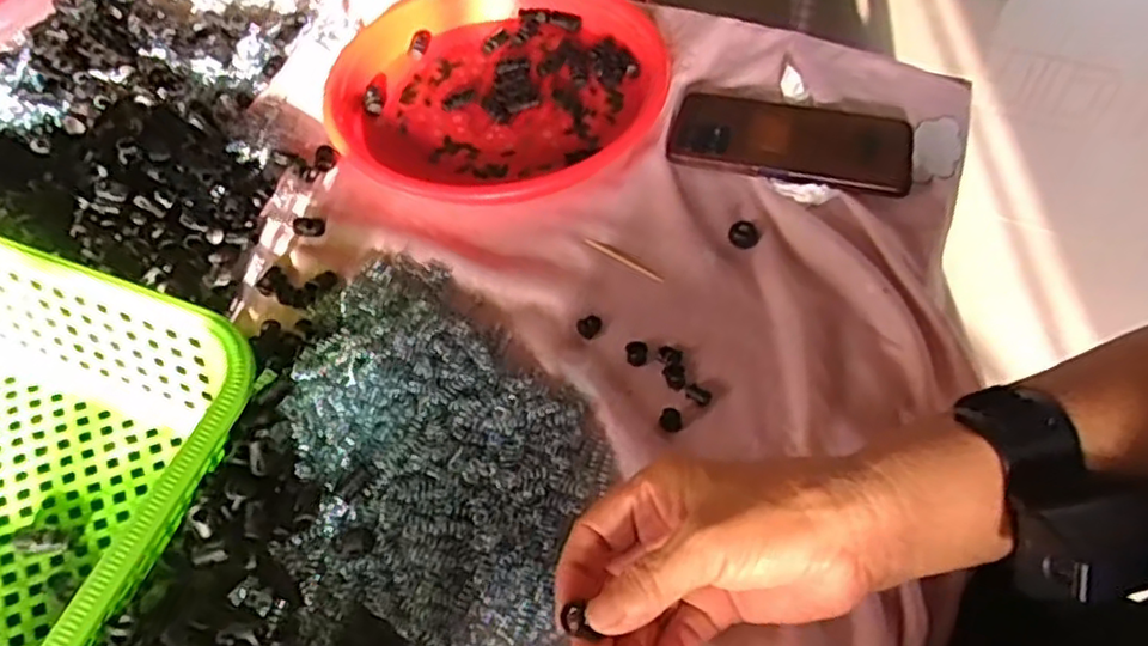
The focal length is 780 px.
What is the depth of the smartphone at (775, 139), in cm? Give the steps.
Edges: (669, 126), (912, 159)
True span across the view: about 17.3 cm
Span in the image = sqrt((912 - 669)^2 + (159 - 126)^2) = 245 px
Distance = focal length * true span / span in the image = 780 * 17.3 / 245 = 55.1 cm
